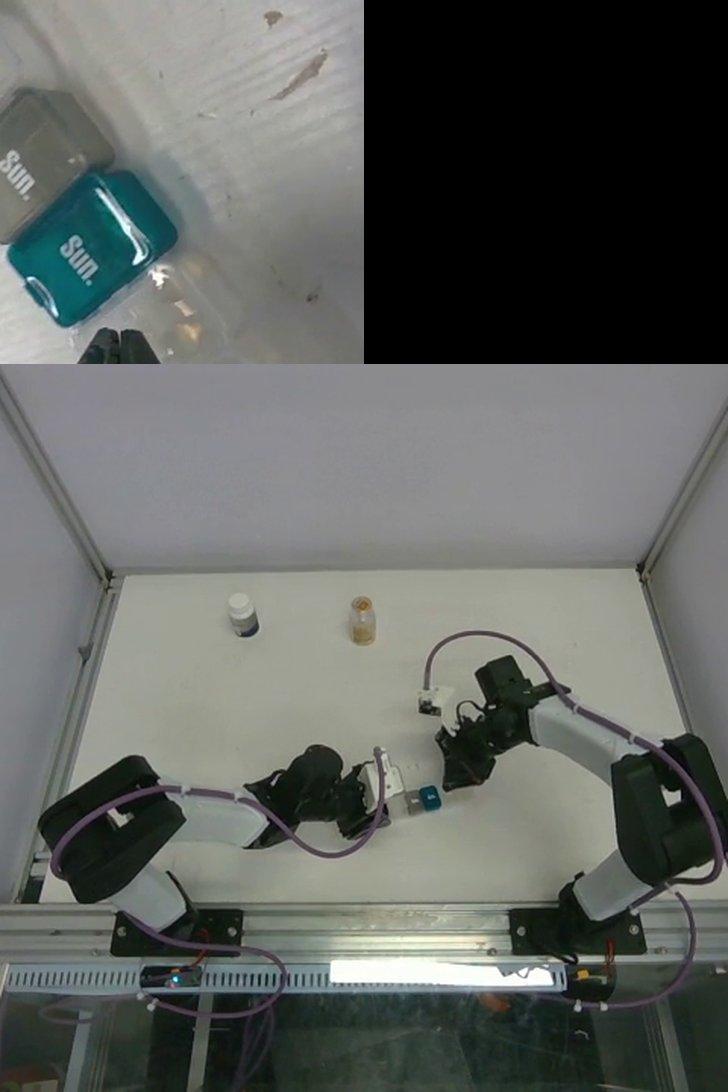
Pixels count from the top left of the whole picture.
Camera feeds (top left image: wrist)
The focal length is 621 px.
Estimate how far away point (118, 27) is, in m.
0.168
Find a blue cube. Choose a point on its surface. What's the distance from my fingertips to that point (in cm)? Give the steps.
Where the fingertips would meet: at (120, 343), depth ~ 14.9 cm
Blue cube: at (94, 247), depth ~ 16.1 cm
Ahead = object depth - fingertip depth = 16.1 - 14.9 = 1.2 cm
Right of the fingertips ~ -0.7 cm
Down from the fingertips ~ -2.4 cm
Straight-line distance = sqrt(ahead**2 + right**2 + down**2) = sqrt(1.2**2 + (-0.7)**2 + (-2.4)**2) = 2.8 cm
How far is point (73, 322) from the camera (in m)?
0.170
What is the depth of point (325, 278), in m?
0.163
